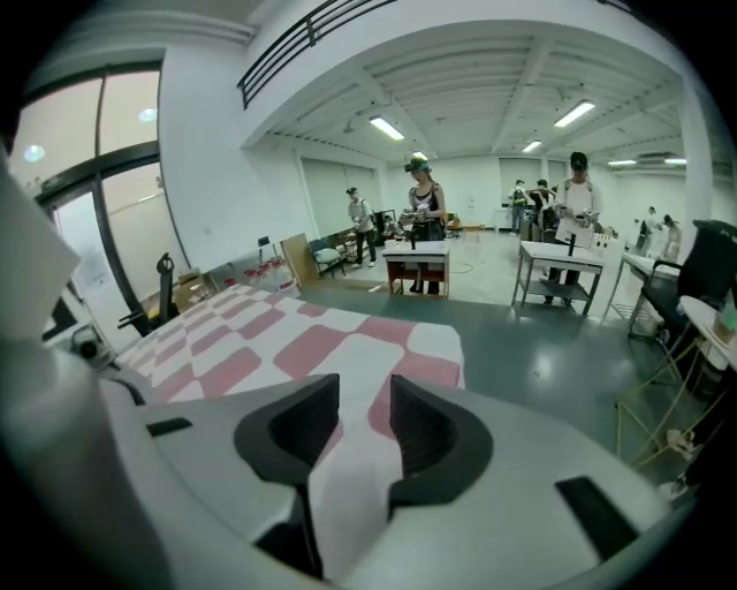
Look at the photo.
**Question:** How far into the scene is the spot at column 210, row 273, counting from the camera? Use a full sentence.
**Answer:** The depth of the spot at column 210, row 273 is 168.7 centimetres.

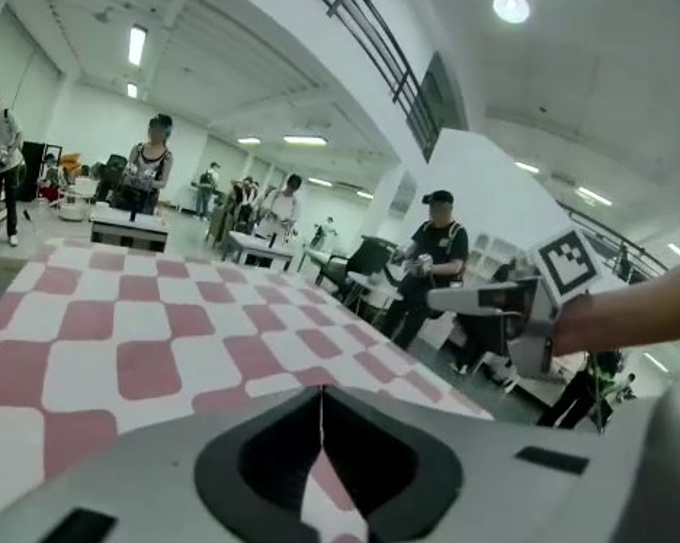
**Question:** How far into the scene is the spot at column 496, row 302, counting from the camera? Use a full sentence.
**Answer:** The depth of the spot at column 496, row 302 is 21.4 centimetres.

